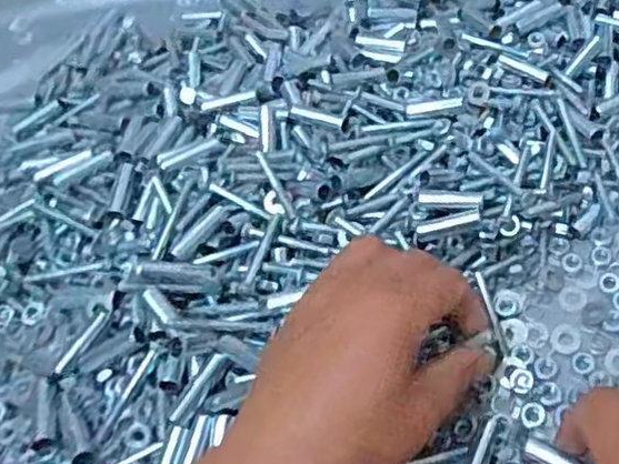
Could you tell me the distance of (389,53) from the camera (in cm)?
51.4

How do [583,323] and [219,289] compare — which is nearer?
[583,323]

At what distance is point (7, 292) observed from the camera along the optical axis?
19.97 inches

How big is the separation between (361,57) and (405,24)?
0.058 m

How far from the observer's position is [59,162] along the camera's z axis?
0.541 m

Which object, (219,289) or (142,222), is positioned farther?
(142,222)

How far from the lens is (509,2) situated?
0.515 m

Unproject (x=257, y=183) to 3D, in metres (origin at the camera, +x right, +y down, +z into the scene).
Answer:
(-0.030, -0.033, 0.472)

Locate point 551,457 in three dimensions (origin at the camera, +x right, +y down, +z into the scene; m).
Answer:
(0.116, 0.107, 0.340)

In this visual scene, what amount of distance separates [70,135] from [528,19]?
0.344m

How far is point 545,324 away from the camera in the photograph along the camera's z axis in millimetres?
398

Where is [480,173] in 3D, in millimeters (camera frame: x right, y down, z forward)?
(107, -36, 434)

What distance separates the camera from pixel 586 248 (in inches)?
16.26

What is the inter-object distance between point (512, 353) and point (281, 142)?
0.203 metres

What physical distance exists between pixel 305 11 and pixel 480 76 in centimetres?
19.7

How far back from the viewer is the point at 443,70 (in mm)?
478

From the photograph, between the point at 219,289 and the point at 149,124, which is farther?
the point at 149,124

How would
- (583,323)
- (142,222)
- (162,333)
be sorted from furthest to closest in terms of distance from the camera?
1. (142,222)
2. (162,333)
3. (583,323)

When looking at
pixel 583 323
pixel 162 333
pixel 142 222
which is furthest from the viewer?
pixel 142 222

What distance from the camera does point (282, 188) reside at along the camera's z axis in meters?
0.467

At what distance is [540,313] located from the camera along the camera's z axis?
0.402 meters

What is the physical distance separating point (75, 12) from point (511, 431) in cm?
55.5

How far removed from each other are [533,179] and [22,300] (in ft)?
1.065
